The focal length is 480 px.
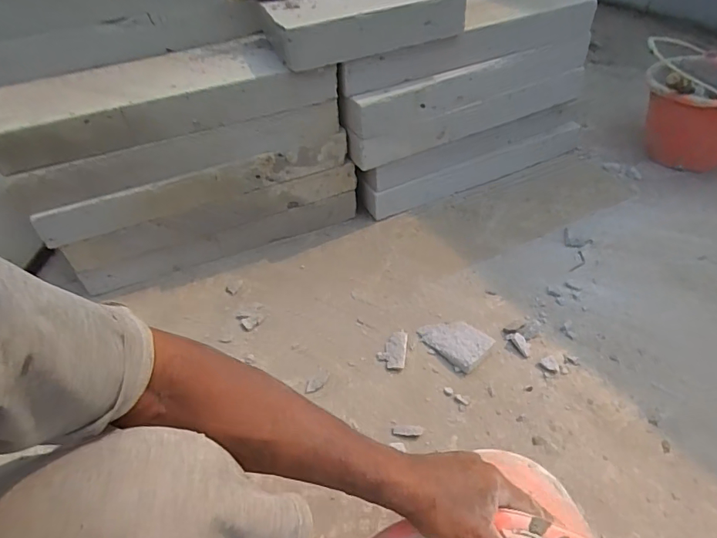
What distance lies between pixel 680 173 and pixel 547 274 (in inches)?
21.32

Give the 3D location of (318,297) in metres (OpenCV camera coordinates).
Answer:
(-0.082, 0.058, 0.989)

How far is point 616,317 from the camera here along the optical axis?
900 mm

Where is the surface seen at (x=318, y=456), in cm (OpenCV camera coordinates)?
(-3.0, 14.4, 36.9)

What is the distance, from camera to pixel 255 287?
102.6cm

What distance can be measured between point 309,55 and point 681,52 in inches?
38.17

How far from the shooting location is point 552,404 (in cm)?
78.6

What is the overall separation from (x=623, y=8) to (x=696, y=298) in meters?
1.57

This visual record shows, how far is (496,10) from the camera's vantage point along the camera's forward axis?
3.338 ft

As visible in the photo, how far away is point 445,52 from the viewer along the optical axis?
3.210ft

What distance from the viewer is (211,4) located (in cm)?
93.3

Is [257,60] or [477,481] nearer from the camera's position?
[477,481]

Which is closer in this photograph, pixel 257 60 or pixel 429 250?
pixel 257 60

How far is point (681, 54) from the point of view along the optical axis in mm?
1211

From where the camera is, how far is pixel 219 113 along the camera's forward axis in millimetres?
885

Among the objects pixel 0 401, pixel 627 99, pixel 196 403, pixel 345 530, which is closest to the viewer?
pixel 0 401

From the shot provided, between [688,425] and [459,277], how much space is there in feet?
1.52

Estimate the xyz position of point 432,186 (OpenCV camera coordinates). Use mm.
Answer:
(178, -201, 1166)

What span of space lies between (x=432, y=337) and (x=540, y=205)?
0.48m

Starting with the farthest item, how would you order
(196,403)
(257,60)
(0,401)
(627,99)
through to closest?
(627,99) → (257,60) → (196,403) → (0,401)

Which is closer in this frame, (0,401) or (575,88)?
(0,401)

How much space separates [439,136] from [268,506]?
35.39 inches

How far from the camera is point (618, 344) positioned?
855 millimetres
